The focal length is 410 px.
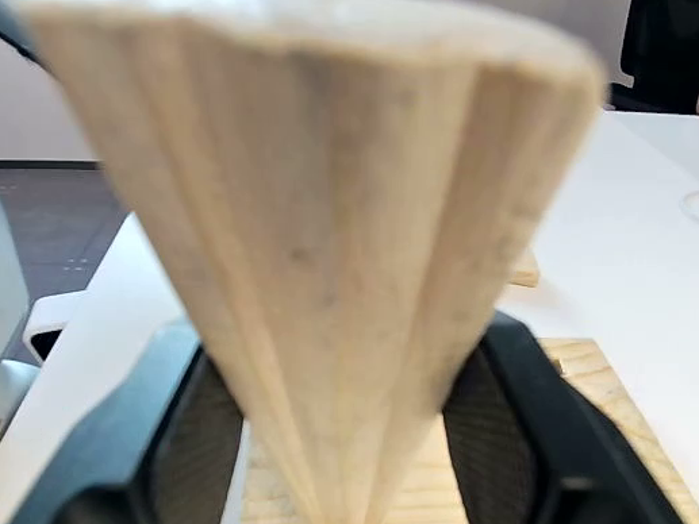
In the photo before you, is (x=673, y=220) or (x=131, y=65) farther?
(x=673, y=220)

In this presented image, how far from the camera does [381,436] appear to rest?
77mm

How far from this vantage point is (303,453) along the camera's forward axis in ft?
0.265

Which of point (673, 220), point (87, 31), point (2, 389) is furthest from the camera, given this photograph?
point (673, 220)

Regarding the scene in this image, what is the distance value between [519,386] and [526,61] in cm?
4.1

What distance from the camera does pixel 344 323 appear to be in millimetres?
57

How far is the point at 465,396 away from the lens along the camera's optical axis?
68mm

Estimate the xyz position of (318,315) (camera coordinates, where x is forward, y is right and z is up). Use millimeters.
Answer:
(56, -4, -7)

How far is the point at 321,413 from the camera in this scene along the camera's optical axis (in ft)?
0.229

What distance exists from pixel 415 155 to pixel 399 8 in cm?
1.5

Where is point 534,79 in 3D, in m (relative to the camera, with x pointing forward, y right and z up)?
(0.047, 0.020, 0.020)

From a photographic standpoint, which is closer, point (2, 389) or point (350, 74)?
point (350, 74)

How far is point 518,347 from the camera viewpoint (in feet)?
0.213

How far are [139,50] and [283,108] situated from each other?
1.5cm

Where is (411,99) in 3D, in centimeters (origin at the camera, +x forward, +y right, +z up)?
(4.6, 0.7, 1.7)

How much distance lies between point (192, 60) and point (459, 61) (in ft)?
0.090

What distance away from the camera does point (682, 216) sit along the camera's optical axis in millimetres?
444

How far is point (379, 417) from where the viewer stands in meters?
0.072

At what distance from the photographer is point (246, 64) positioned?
44mm

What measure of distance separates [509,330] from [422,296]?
0.065 ft

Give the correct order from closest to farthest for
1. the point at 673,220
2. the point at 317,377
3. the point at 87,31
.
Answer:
1. the point at 87,31
2. the point at 317,377
3. the point at 673,220

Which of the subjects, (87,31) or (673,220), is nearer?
(87,31)
